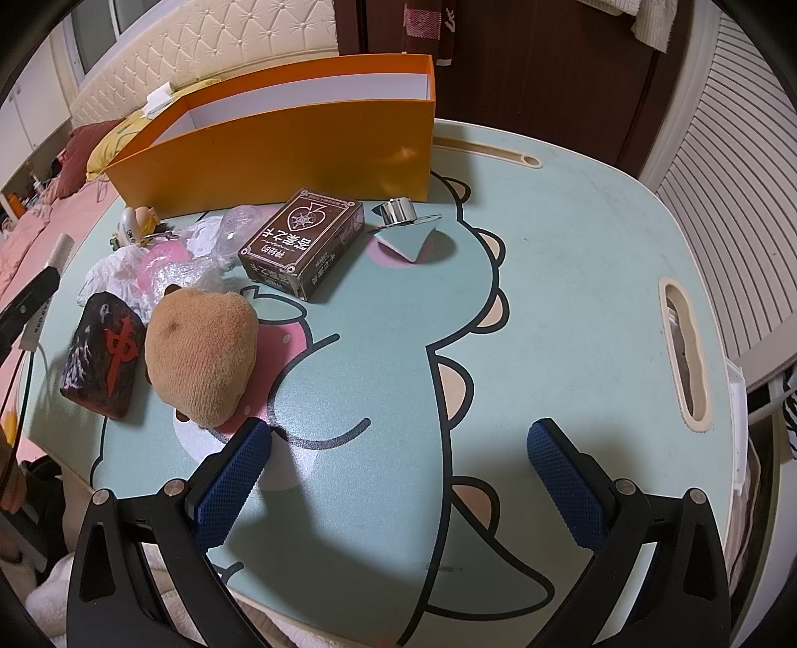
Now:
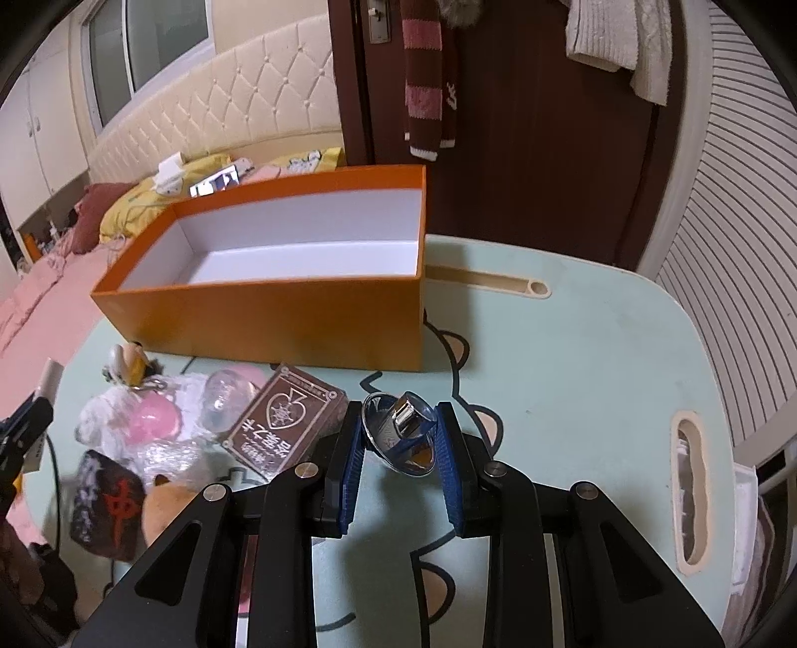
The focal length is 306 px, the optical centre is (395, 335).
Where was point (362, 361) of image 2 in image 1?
[373, 191]
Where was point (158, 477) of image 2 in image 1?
[169, 287]
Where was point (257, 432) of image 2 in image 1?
[277, 236]
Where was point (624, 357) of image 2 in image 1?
[611, 221]
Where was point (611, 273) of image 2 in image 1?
[597, 165]
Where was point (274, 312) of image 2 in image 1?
[301, 138]
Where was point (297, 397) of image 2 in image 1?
[317, 207]
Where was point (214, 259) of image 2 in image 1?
hidden
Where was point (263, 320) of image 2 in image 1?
[289, 148]
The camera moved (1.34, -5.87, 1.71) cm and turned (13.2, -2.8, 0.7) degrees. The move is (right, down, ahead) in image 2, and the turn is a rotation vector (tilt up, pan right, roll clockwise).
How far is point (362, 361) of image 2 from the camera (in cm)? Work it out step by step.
In image 1: (373, 191)
Lens distortion: too large to triangulate
Depth by eye: about 16.2 cm
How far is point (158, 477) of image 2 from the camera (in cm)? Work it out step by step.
In image 1: (169, 287)
Lens distortion: too large to triangulate
Depth by eye: about 9.7 cm
